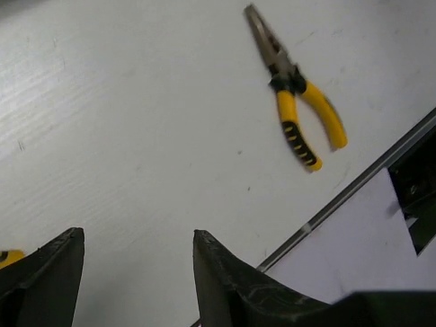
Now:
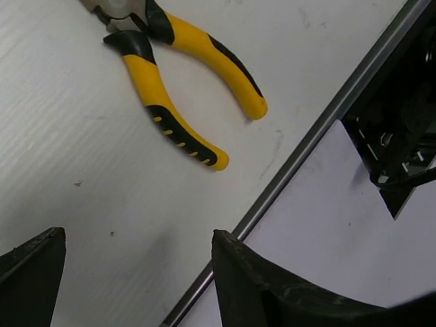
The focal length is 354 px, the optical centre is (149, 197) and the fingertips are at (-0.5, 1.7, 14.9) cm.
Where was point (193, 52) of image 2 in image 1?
[312, 100]
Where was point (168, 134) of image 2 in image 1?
[292, 139]
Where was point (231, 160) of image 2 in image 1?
[323, 166]
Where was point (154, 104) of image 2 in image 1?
[288, 120]
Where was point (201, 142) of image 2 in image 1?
[310, 148]
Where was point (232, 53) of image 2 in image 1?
[332, 106]
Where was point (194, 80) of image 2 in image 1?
[307, 118]
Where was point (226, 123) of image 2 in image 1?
[320, 147]
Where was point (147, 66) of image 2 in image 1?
[290, 99]
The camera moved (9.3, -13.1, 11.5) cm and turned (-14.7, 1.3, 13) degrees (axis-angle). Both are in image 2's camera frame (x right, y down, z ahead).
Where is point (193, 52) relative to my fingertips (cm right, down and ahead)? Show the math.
In image 1: (312, 100)
Lens distortion: small
Without the rotation = (312, 100) rotated by (14.7, -1.3, -13) degrees = (283, -45)
Shift in y = -45 - 52 = -97 px
Pixels from centre = -45 - 197 = -242 px
Depth = (focal length * move down - pixels from centre * move ahead) / shift = (354 * (-13.1) - (-242) * 11.5) / (-97) = (-4637.4 - (-2783)) / (-97) = -1854.4 / (-97) = 19.1 cm
Right of the camera = (x - centre x) * depth / focal length = (193 - 149) * 19.1 / 354 = 2.4 cm
Down from the camera = (y - centre y) * depth / focal length = (52 - 197) * 19.1 / 354 = -7.8 cm
From the fingertips = (right, down, depth) - fingertips = (2.4, -7.8, 19.1) - (-0.5, 1.7, 14.9) = (2.9, -9.5, 4.2) cm
Between the fingers? no
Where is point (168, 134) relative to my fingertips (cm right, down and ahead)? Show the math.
In image 1: (292, 139)
Lens distortion: small
Without the rotation = (292, 139) rotated by (14.7, -1.3, -13) degrees = (267, 7)
Shift in y = 7 - 134 = -127 px
Pixels from centre = 7 - 197 = -190 px
Depth = (focal length * move down - pixels from centre * move ahead) / shift = (354 * (-13.1) - (-190) * 11.5) / (-127) = (-4637.4 - (-2185)) / (-127) = -2452.4 / (-127) = 19.3 cm
Right of the camera = (x - centre x) * depth / focal length = (168 - 149) * 19.3 / 354 = 1.0 cm
Down from the camera = (y - centre y) * depth / focal length = (134 - 197) * 19.3 / 354 = -3.4 cm
From the fingertips = (right, down, depth) - fingertips = (1.0, -3.4, 19.3) - (-0.5, 1.7, 14.9) = (1.5, -5.1, 4.4) cm
Between the fingers? no
